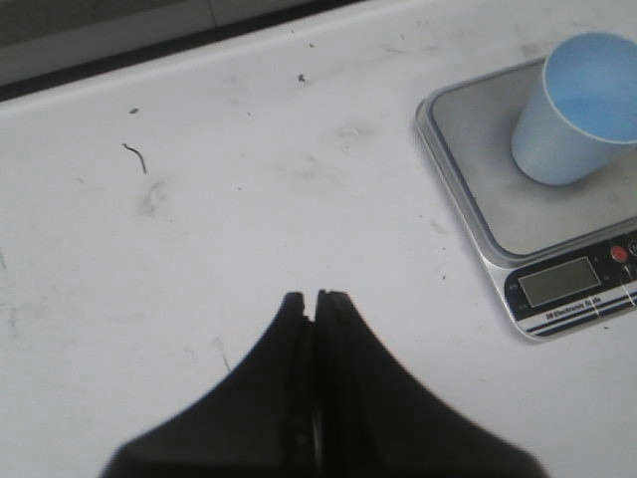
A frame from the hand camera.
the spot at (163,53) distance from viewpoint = 17.4 inches.
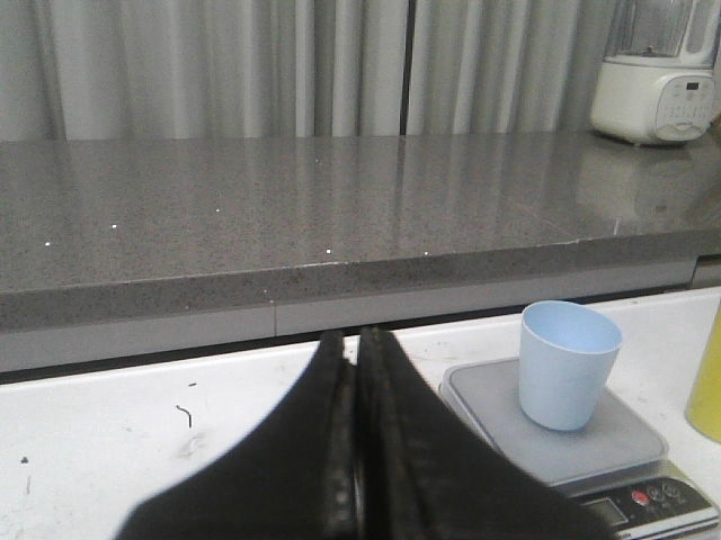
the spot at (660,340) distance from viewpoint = 25.8 inches.
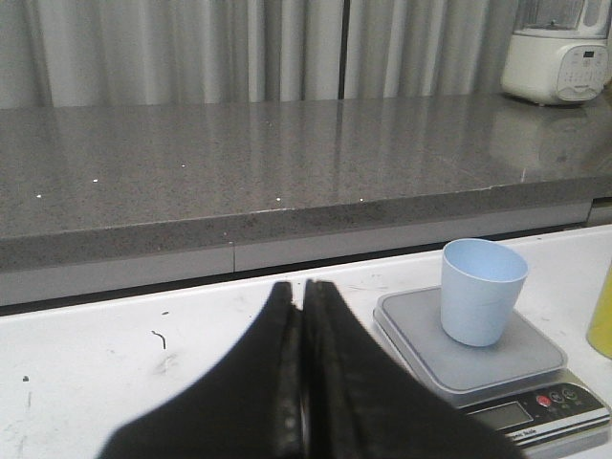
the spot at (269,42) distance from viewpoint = 45.2 inches.
